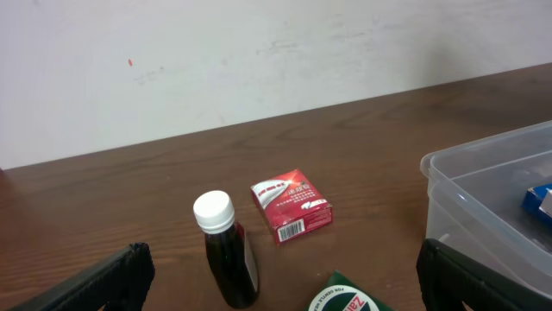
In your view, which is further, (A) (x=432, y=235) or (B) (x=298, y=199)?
(B) (x=298, y=199)

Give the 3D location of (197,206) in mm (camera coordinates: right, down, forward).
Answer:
(-64, 40, 222)

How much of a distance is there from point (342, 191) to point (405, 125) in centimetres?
21.4

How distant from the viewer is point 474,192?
28.7cm

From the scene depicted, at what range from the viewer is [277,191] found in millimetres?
342

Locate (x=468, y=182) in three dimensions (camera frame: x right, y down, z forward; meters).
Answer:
(0.191, 0.027, 0.278)

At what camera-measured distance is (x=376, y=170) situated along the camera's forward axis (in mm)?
403

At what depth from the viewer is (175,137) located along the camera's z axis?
23.91 inches

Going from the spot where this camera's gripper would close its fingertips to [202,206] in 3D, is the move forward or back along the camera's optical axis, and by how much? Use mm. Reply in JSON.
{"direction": "forward", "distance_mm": 126}

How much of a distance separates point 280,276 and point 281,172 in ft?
0.593

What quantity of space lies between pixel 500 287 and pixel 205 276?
0.281m

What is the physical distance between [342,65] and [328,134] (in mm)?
166

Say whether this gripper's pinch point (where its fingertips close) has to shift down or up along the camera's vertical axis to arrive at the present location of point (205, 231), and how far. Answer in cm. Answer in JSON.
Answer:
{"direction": "down", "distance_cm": 2.6}

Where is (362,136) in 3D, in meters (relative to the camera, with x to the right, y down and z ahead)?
(0.149, -0.035, 0.494)

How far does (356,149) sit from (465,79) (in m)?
0.380

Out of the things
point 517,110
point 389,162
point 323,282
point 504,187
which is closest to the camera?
point 323,282

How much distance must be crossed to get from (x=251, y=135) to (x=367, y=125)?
22.4 cm

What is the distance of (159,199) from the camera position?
42.3 cm

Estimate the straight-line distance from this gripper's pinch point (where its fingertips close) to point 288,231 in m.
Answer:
0.223

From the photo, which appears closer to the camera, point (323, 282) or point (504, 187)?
point (323, 282)

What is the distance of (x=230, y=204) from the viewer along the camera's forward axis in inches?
8.89

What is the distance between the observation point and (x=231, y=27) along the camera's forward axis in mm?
519

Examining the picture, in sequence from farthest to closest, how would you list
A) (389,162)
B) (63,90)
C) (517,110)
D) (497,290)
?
(63,90), (517,110), (389,162), (497,290)

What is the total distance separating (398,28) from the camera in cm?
55.5

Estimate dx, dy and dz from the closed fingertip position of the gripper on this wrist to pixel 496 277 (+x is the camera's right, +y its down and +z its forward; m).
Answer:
(0.053, -0.005, -0.029)

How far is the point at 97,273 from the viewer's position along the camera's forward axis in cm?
7.0

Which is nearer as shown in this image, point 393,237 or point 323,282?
point 323,282
